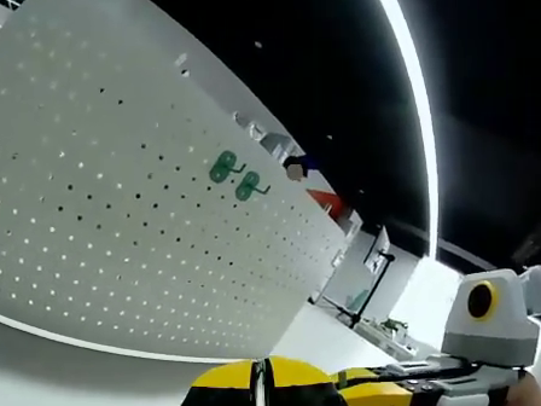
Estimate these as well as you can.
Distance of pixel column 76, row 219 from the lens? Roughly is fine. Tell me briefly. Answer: The camera is 22 centimetres from pixel column 76, row 219.
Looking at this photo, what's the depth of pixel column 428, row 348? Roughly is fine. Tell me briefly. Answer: It's 341 centimetres away.
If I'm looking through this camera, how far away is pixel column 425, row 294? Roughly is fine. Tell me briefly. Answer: Roughly 427 centimetres.
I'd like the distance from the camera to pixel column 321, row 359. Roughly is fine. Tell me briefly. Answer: Roughly 78 centimetres.
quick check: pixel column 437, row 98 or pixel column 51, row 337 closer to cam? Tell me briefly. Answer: Pixel column 51, row 337, by the look of it.
